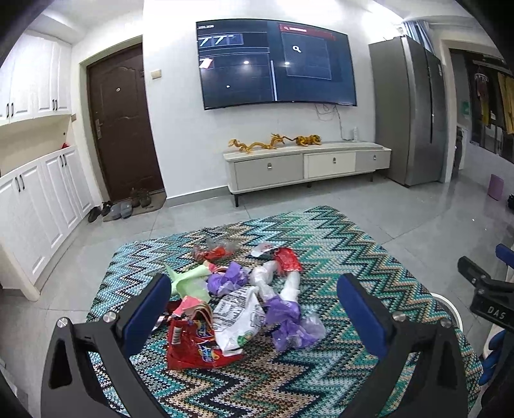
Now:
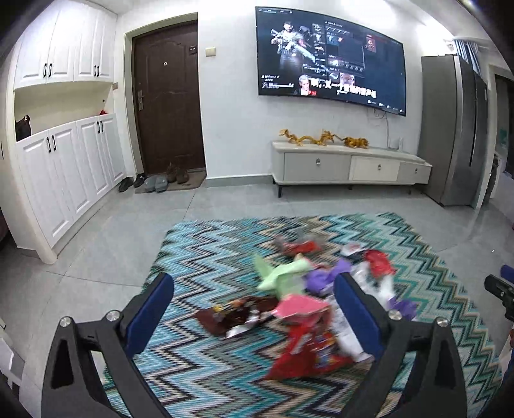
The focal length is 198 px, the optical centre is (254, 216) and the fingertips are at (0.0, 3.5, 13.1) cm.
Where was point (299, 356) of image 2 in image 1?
[184, 349]
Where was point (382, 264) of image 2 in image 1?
[290, 261]
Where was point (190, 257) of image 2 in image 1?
[127, 273]
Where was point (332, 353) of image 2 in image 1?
[211, 348]
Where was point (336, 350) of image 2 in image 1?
[215, 346]
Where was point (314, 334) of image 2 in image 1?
[193, 329]
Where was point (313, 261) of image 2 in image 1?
[222, 266]
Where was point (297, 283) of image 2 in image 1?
[201, 286]
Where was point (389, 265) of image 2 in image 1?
[299, 261]
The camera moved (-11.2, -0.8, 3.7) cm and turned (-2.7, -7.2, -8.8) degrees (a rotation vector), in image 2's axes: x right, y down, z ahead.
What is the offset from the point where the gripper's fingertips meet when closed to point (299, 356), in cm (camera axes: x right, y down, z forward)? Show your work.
Same point in image 1: (184, 349)
Lens distortion: too large to triangulate
Estimated depth: about 14.9 cm
Right of the camera: about 4.3 cm
Down from the camera: about 13.2 cm
From the fingertips = (right, down, depth) - fingertips = (4.3, 13.2, 14.9) - (0.0, 3.5, 13.1) = (4.3, 9.7, 1.8) cm
If I closed now, would that point be between the fingertips? no
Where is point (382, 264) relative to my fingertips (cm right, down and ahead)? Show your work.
Same point in image 1: (290, 261)
Lens distortion: too large to triangulate
Estimated depth: about 25.7 cm
Right of the camera: about 20.2 cm
Down from the camera: about 7.5 cm
From the fingertips = (right, down, depth) - fingertips = (20.2, 7.5, 25.7) - (0.0, 3.5, 13.1) = (20.2, 4.0, 12.6) cm
If I closed now, would that point be between the fingertips? no
